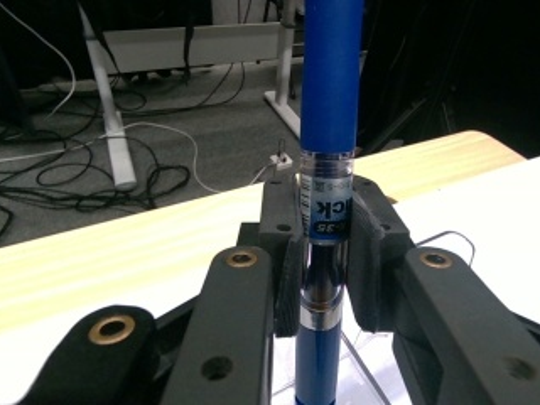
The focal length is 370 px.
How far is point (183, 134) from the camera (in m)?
1.546
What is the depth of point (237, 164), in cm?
143.2
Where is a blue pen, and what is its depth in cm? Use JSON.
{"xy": [319, 343], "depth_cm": 11.5}
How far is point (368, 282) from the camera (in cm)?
8.5
